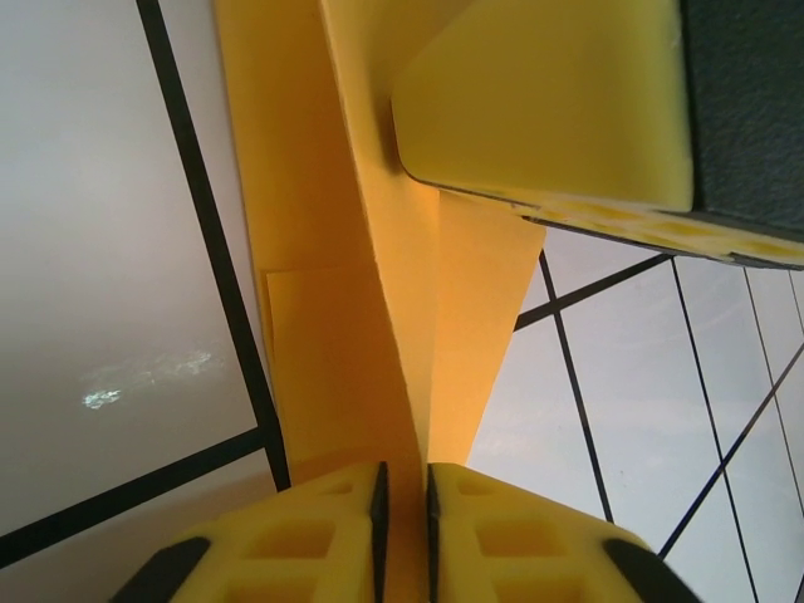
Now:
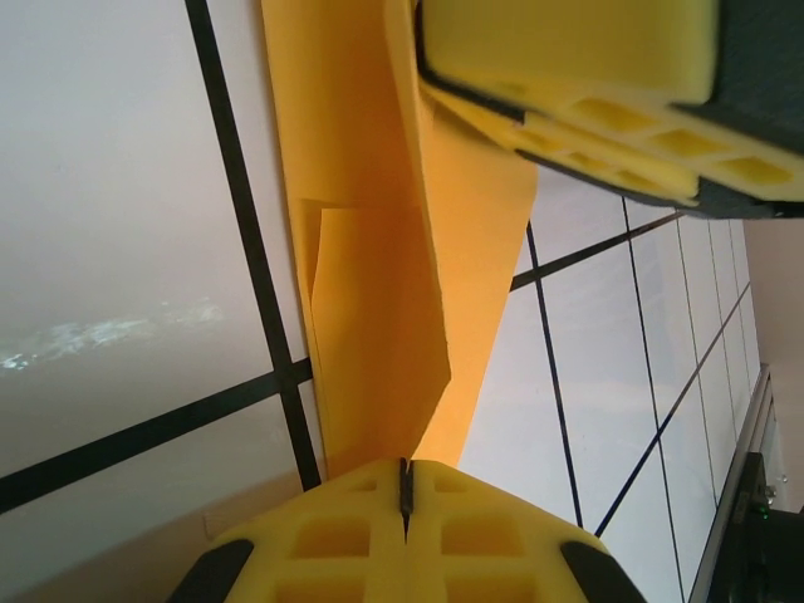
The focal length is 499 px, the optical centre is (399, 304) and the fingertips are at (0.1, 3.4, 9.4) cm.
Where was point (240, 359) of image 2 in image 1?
[222, 416]
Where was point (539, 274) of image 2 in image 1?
[558, 306]
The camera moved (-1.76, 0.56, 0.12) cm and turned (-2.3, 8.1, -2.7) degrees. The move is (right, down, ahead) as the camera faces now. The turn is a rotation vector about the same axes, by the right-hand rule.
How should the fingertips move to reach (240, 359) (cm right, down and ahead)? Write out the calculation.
In image 1: (222, 416)
Lens distortion: small
Without the rotation = (222, 416) rotated by (2.3, -8.1, 2.7) degrees = (135, 391)
Parallax in x = 135 - 240 = -105 px
Pixels from centre = 135 - 399 = -264 px
Depth = (focal length * move right - pixels from centre * move ahead) / parallax = (499 * (-1.76) - (-264) * 0.12) / (-105) = (-878.24 - (-31.68)) / (-105) = -846.56 / (-105) = 8.1 cm
Right of the camera = (x - centre x) * depth / focal length = (240 - 399) * 8.1 / 499 = -2.6 cm
Down from the camera = (y - centre y) * depth / focal length = (359 - 304) * 8.1 / 499 = 0.9 cm
Offset = (right, down, depth) - fingertips = (-2.6, 0.9, 8.1) - (0.1, 3.4, 9.4) = (-2.7, -2.5, -1.3) cm
Would closing now pinch that exact spot? no
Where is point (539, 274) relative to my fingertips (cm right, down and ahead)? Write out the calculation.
In image 1: (558, 306)
Lens distortion: small
Without the rotation = (558, 306) rotated by (2.3, -8.1, 2.7) degrees = (483, 292)
Parallax in x = 483 - 539 = -56 px
Pixels from centre = 483 - 399 = 84 px
Depth = (focal length * move right - pixels from centre * move ahead) / parallax = (499 * (-1.76) - 84 * 0.12) / (-56) = (-878.24 - 10.08) / (-56) = -888.32 / (-56) = 15.9 cm
Right of the camera = (x - centre x) * depth / focal length = (539 - 399) * 15.9 / 499 = 4.5 cm
Down from the camera = (y - centre y) * depth / focal length = (274 - 304) * 15.9 / 499 = -1.0 cm
Offset = (right, down, depth) - fingertips = (4.5, -1.0, 15.9) - (0.1, 3.4, 9.4) = (4.4, -4.4, 6.5) cm
Would closing now pinch that exact spot? no
